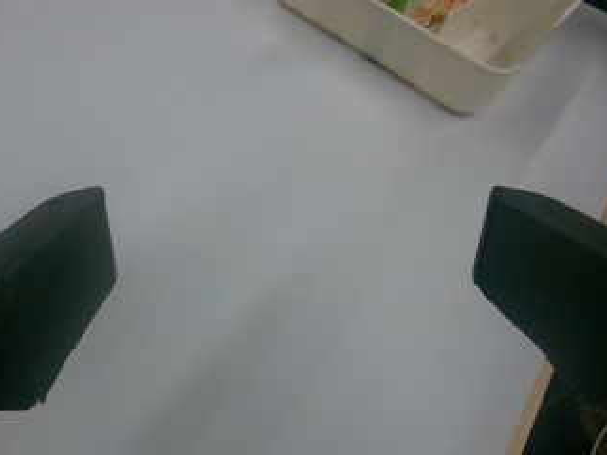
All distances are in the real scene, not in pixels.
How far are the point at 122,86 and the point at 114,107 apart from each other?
0.023m

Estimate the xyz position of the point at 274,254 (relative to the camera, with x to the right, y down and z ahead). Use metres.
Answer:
(-0.017, 0.016, 0.238)

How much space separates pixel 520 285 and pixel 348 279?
0.157 meters

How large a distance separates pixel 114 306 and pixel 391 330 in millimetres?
146

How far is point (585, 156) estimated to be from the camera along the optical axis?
35.1 centimetres

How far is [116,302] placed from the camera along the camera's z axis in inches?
7.93

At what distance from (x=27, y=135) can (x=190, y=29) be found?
163mm

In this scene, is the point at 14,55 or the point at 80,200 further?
the point at 14,55

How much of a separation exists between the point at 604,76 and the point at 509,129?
167 mm

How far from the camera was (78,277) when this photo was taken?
0.242ft

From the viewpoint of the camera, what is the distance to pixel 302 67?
1.111ft

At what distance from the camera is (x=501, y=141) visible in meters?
0.339

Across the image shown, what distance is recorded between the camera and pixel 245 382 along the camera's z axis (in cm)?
19.6

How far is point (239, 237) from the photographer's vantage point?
0.239 m

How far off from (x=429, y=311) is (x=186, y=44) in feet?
0.891

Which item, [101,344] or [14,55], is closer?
[101,344]

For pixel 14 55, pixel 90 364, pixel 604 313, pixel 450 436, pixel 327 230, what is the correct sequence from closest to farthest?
pixel 604 313
pixel 90 364
pixel 450 436
pixel 327 230
pixel 14 55

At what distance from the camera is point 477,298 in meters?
0.252

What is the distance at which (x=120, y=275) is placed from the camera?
0.209 m

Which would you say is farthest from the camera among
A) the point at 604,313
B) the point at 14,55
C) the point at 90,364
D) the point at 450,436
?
the point at 14,55

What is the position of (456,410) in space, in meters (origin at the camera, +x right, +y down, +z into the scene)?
(0.076, 0.092, 0.213)

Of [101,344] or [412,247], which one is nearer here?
[101,344]

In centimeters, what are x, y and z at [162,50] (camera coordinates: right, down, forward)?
(-11.2, -14.1, 31.6)
